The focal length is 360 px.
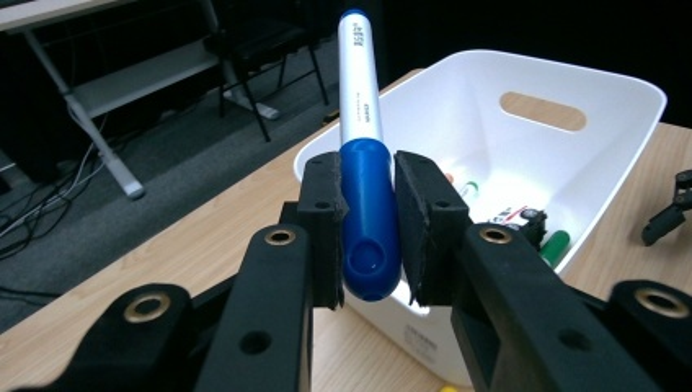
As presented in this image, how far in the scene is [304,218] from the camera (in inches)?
3.24

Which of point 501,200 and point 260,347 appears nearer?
point 260,347

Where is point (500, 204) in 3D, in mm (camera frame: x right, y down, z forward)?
(169, 10, 387)

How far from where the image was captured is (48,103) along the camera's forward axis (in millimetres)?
1644

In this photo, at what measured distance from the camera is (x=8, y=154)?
1.577m

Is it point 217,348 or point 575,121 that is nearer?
point 217,348

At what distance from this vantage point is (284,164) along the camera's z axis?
502mm

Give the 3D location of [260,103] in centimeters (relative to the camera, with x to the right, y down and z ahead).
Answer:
(-50.2, -53.9, 207.0)

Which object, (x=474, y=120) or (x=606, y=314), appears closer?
(x=606, y=314)

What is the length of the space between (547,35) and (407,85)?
0.780 m

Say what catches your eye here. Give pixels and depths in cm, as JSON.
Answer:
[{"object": "blue pen", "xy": [364, 164], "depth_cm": 11.6}]

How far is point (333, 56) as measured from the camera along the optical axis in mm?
2517

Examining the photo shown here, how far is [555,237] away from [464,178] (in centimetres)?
12.1

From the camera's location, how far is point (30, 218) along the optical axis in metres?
1.544

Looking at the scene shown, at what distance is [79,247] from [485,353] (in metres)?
1.727

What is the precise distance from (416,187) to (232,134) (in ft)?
6.383

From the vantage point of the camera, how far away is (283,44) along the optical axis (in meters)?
1.686

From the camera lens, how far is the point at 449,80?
0.371 meters
